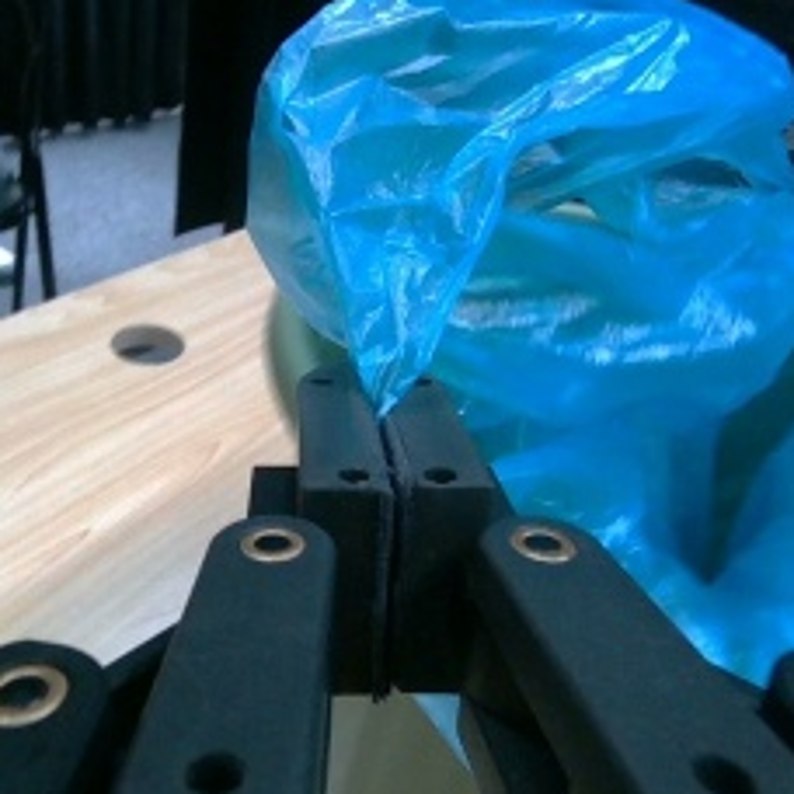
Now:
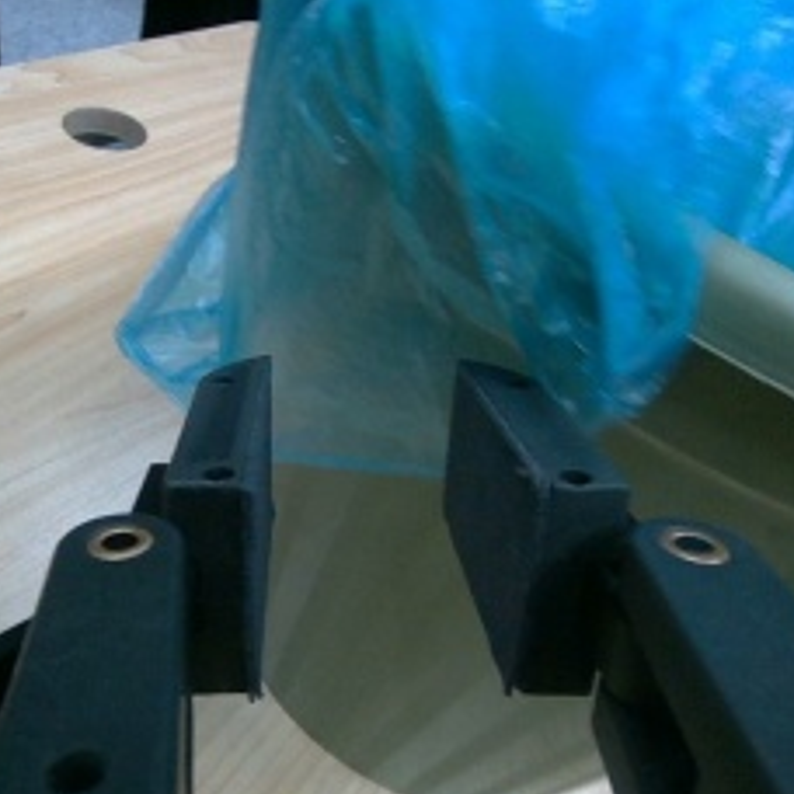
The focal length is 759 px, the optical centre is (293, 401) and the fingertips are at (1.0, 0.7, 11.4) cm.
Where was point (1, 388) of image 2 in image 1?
[72, 605]
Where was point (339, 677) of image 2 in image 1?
out of view
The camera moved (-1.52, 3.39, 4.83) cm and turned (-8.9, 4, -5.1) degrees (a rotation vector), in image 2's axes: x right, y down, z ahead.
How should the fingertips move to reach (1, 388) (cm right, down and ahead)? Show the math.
Match in image 1: (72, 605)
Lens distortion: small
Corrected for the turn = (72, 605) rotated by (8.9, -4, 5.1) degrees = (8, 464)
Disparity in y = 464 − 388 = 76 px
Pixels from centre = 464 − 401 = 63 px
Depth = (focal length × move down − pixels from centre × move ahead) / disparity = (759 × 3.39 − 63 × 4.83) / 76 = (2573.01 − 304.29) / 76 = 2268.72 / 76 = 29.9 cm
Right of the camera = (x − centre x) × depth / focal length = (1 − 293) × 29.9 / 759 = -11.5 cm
Down from the camera = (y − centre y) × depth / focal length = (388 − 401) × 29.9 / 759 = -0.5 cm
From the fingertips = (right, down, depth) − fingertips = (-11.5, -0.5, 29.9) − (1.0, 0.7, 11.4) = (-12.5, -1.2, 18.5) cm
Between the fingers? no
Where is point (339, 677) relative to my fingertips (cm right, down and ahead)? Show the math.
Match in image 1: out of view, so can't triangulate
Depth by eye ≈ 20.4 cm
Right of the camera = (x − centre x) × depth / focal length = (339 − 293) × 20.4 / 759 = 1.2 cm
Down from the camera = (y − centre y) × depth / focal length = (677 − 401) × 20.4 / 759 = 7.4 cm
From the fingertips = (right, down, depth) − fingertips = (1.2, 7.4, 20.4) − (1.0, 0.7, 11.4) = (0.2, 6.7, 9.0) cm
Between the fingers? no
